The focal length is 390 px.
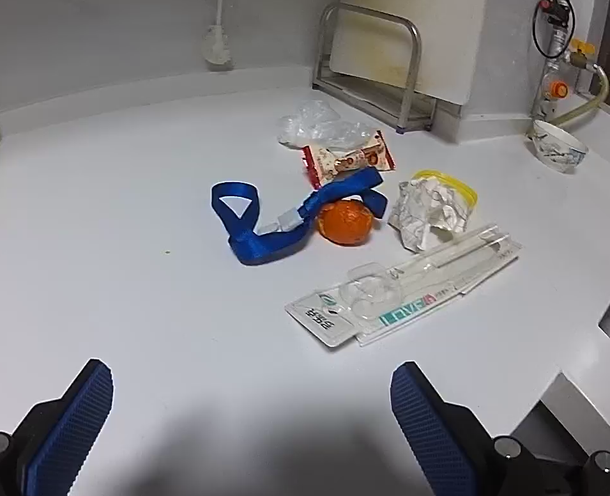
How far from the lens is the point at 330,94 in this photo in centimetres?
65.5

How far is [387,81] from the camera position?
1.794 feet

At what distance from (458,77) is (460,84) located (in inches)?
0.43

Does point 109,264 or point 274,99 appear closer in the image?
point 109,264

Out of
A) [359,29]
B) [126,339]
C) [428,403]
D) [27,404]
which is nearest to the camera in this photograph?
[428,403]

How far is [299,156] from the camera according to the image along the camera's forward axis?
438 mm

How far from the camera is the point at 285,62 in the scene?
0.629 m

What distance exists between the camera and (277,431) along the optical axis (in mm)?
187

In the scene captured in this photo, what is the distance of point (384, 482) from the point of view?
0.565 feet

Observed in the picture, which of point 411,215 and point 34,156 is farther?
point 34,156

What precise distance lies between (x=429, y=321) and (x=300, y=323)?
9.4 centimetres

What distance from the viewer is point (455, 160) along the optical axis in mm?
514

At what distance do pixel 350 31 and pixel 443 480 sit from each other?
651 mm

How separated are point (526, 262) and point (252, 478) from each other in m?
0.323

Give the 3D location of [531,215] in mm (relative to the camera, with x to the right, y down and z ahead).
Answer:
(284, -42, 430)

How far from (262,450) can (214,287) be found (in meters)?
0.120

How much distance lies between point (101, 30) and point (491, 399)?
0.594 meters

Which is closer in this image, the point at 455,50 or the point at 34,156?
the point at 34,156

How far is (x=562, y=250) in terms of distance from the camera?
1.246 feet

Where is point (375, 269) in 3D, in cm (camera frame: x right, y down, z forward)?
(5.5, 1.6, 30.1)

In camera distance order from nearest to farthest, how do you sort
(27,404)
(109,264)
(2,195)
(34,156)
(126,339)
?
(27,404) → (126,339) → (109,264) → (2,195) → (34,156)

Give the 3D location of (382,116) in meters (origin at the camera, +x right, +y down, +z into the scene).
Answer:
(0.124, -0.201, 0.575)

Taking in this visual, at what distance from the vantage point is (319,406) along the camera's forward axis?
0.666 feet
